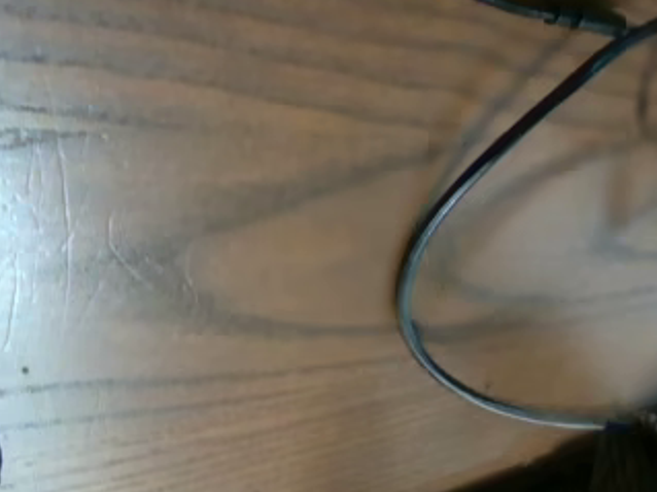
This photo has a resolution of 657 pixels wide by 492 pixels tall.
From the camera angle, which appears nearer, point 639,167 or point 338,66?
point 338,66

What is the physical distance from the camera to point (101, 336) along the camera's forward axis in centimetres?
16.9

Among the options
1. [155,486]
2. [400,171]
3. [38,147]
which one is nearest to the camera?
[38,147]

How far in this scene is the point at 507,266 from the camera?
0.251 m

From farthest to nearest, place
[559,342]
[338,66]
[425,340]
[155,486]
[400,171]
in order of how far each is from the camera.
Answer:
[559,342] > [425,340] > [155,486] > [400,171] > [338,66]

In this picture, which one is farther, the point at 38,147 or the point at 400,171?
the point at 400,171

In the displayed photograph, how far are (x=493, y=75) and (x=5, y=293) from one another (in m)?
0.139

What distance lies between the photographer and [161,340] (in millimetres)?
181

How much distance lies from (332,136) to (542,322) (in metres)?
0.162

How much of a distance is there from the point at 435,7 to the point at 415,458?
208 millimetres

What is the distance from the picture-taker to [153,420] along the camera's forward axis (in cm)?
19.9

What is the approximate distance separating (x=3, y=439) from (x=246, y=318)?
71mm

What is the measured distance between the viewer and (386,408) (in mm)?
266

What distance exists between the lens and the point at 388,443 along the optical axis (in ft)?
0.927

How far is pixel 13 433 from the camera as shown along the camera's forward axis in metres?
0.173

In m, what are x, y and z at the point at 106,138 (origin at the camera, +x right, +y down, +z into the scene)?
(-0.047, -0.023, 0.138)

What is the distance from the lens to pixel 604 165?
0.246 metres

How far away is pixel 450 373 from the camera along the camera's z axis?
275 millimetres

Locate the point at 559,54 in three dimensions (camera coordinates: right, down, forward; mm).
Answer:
(68, -57, 197)

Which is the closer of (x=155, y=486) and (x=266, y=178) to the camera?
(x=266, y=178)

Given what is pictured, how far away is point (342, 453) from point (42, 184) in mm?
175

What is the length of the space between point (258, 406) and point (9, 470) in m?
0.077

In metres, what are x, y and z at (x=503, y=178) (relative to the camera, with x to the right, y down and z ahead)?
(0.056, -0.022, 0.218)
